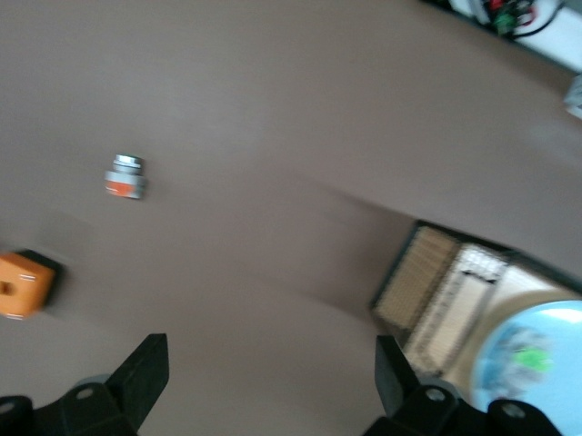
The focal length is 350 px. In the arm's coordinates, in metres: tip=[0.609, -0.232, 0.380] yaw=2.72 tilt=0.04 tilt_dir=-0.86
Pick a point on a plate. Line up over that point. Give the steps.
Plate: pixel (536, 362)
Where the gripper would land: (296, 244)
Gap right in the picture ≈ 0.266 m
Gap up in the picture ≈ -0.112 m
Picture right, in the arm's axes = (cos(yaw), sin(yaw)) = (cos(2.72), sin(2.72)) = (-0.912, 0.409)
Picture up, in the arm's axes = (-sin(yaw), cos(yaw)) = (-0.409, -0.912)
Move = gap right · picture right + gap up · picture up = 0.266 · (-0.912, 0.409) + (-0.112) · (-0.409, -0.912) = (-0.197, 0.211) m
New position = tip + move = (0.609, -0.232) + (-0.197, 0.211) = (0.412, -0.021) m
Length of the move = √((-0.197)² + 0.211²) = 0.289 m
Lined up before the move (within 0.02 m)? 0.289 ≥ 0.02, so no
